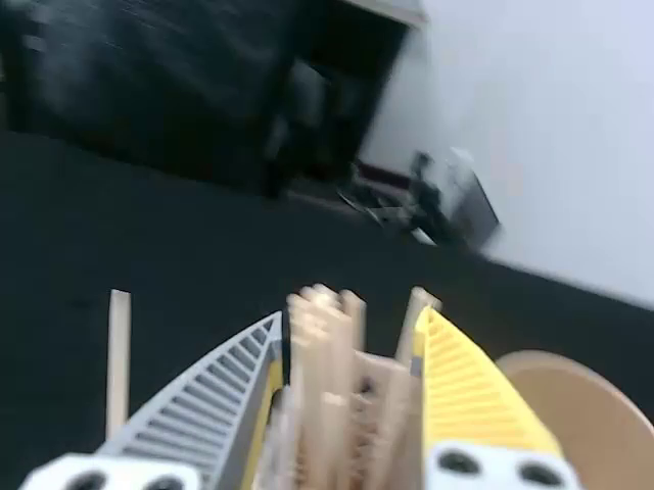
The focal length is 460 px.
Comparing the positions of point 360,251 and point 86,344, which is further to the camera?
point 360,251

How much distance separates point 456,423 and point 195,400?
1.96 inches

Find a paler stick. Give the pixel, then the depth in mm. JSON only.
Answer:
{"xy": [118, 347], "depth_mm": 339}

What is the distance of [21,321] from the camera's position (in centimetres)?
33.2

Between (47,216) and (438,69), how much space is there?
1.349 metres

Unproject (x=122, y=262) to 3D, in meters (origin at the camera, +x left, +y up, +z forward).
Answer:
(0.163, -0.020, 0.392)

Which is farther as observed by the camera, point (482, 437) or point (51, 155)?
point (51, 155)

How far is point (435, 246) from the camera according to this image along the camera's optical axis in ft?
1.766

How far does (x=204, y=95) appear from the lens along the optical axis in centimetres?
62.8

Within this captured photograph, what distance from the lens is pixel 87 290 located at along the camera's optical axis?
0.364 metres

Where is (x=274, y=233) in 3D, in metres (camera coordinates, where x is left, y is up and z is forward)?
(0.043, 0.006, 0.473)

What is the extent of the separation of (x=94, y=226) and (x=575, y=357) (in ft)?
1.583

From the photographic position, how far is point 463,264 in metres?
0.530

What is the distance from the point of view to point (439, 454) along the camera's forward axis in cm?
7.5

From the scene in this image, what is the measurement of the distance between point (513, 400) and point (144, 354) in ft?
0.997

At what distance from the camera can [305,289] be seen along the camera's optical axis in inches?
17.00

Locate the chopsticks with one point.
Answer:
(333, 358)

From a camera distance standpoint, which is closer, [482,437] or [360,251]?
[482,437]

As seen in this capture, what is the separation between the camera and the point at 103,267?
38.4cm
